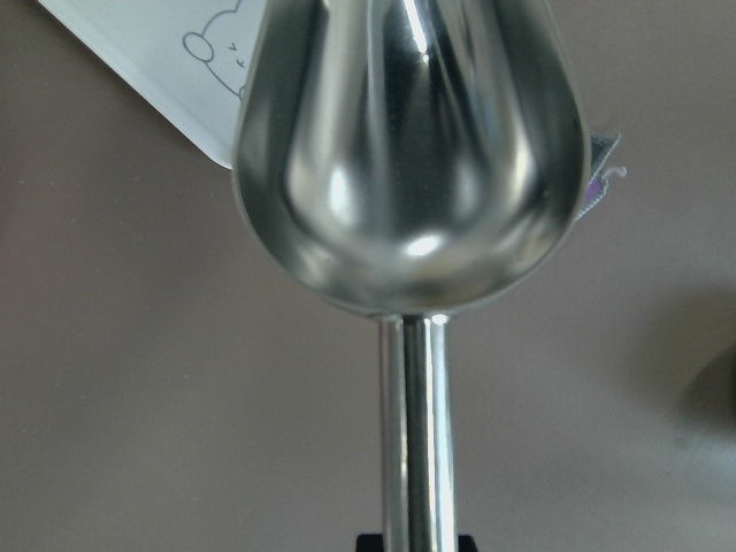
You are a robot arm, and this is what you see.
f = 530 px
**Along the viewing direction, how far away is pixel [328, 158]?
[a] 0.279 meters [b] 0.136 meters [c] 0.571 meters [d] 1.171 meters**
b

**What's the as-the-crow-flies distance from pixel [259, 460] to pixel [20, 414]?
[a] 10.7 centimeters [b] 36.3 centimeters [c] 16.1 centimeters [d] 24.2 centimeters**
c

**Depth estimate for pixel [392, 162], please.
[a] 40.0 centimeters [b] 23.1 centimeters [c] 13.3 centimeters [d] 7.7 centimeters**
c

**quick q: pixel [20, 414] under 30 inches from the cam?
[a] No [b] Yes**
b

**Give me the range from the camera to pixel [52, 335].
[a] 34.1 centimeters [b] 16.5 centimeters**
a

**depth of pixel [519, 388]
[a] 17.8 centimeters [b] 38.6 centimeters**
b

